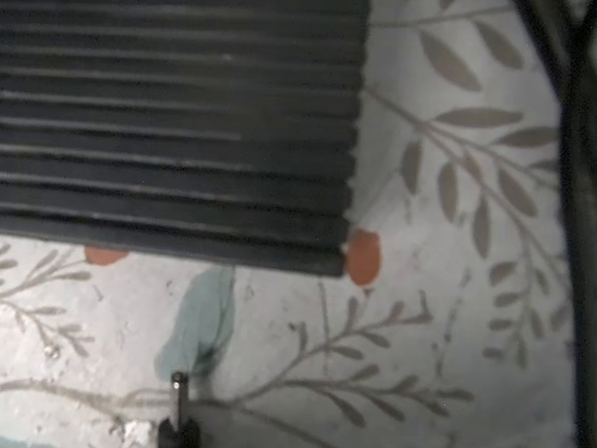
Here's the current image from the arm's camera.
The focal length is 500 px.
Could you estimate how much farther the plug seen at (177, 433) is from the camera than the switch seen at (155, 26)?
Close to 2.5 centimeters.

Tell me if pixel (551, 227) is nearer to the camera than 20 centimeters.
yep

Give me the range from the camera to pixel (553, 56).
About 9.2 centimeters.

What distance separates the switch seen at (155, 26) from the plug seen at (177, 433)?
approx 6.8 centimeters

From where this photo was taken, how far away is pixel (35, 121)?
Maybe 6.7 centimeters.

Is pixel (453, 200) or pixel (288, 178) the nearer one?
Pixel (288, 178), I think.

